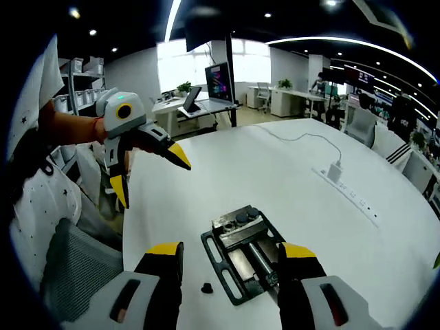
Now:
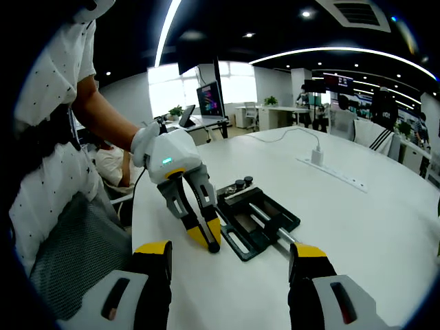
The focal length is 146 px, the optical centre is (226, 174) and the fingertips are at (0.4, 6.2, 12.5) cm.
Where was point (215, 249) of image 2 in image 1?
[207, 291]
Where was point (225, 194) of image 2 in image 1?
[222, 228]
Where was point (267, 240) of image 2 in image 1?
[260, 290]
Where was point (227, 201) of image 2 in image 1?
[223, 239]
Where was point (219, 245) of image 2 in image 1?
[212, 287]
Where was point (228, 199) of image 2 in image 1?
[225, 237]
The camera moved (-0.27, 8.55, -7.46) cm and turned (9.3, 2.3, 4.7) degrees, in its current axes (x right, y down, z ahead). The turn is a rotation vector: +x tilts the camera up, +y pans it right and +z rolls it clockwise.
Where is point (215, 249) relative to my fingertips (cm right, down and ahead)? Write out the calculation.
Same point in image 1: (207, 291)
Lens distortion: too large to triangulate
Depth by eye ≈ 21.3 cm
Right of the camera ≈ -1.7 cm
Down from the camera ≈ 11.9 cm
Offset = (right, down, depth) - fingertips = (-1.7, 11.9, 21.3) - (0.4, 6.2, 12.5) = (-2.1, 5.7, 8.8) cm
Between the fingers? no
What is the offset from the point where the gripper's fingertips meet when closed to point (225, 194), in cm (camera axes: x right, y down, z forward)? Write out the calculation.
Same point in image 1: (222, 228)
Lens distortion: small
Corrected for the turn = (222, 228) rotated by (-9.3, -2.3, -4.7) degrees = (221, 257)
Shift in y = 257 - 194 = 63 px
Pixels from centre = 257 - 174 = 83 px
Depth = (focal length · move down - pixels from centre · move ahead) / shift = (146 · 8.55 - 83 · (-7.46)) / 63 = (1248.3 - (-619.18)) / 63 = 1867.48 / 63 = 29.6 cm
Right of the camera = (x - centre x) · depth / focal length = (225 - 226) · 29.6 / 146 = -0.2 cm
Down from the camera = (y - centre y) · depth / focal length = (194 - 174) · 29.6 / 146 = 4.1 cm
Offset = (right, down, depth) - fingertips = (-0.2, 4.1, 29.6) - (0.4, 6.2, 12.5) = (-0.6, -2.1, 17.1) cm
Between the fingers? no
